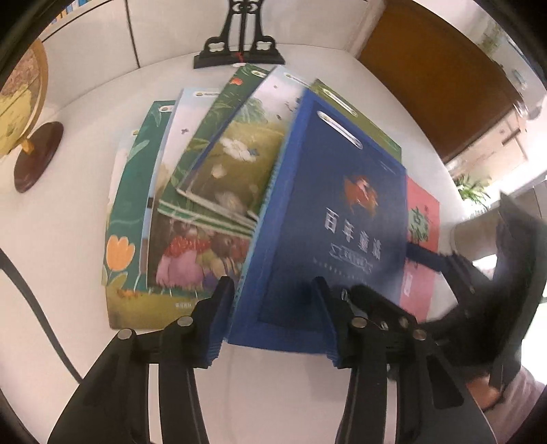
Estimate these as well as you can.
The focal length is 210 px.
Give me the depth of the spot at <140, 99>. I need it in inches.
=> 8.6in.
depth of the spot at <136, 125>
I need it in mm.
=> 193mm.
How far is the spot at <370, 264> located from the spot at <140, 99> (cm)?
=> 35.5cm.
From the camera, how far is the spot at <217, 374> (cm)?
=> 14.5cm.
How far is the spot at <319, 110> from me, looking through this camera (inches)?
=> 7.0in.
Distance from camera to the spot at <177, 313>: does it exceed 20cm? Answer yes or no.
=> No.
